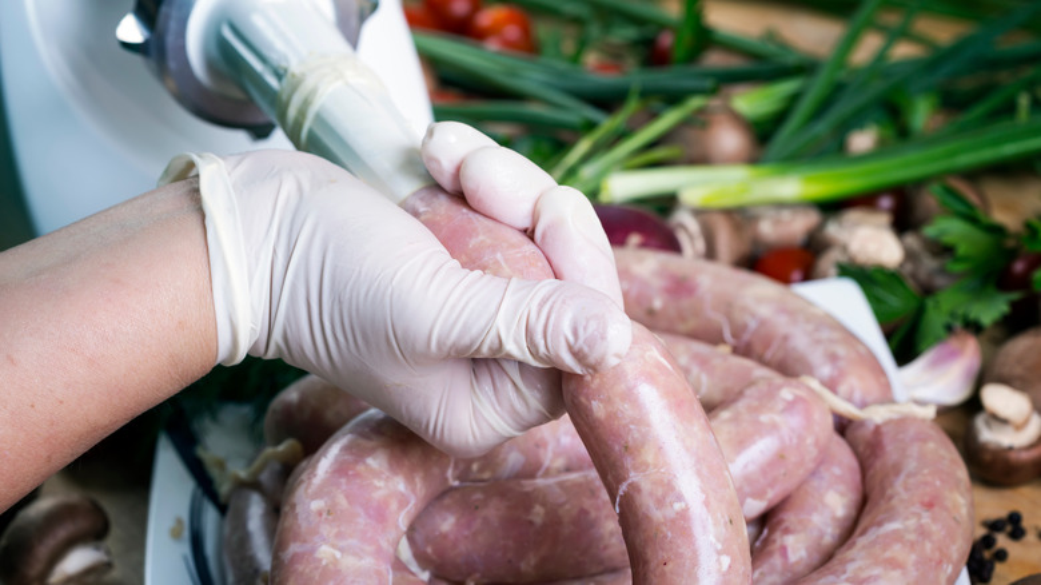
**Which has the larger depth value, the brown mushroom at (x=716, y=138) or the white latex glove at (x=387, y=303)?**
The brown mushroom

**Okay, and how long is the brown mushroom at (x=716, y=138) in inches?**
2.0 inches

